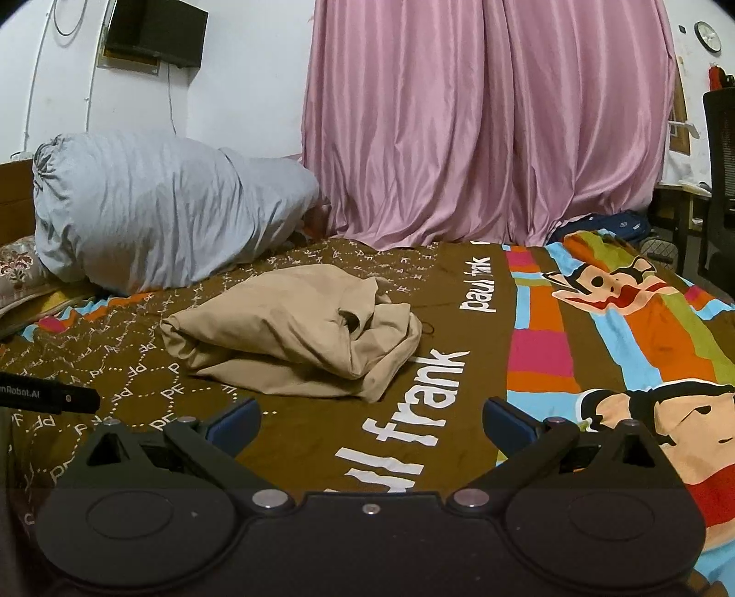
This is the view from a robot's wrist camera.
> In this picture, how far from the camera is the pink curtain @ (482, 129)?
1.17 m
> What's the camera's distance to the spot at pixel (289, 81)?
1.38 m
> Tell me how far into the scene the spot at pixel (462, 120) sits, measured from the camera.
1.14 m
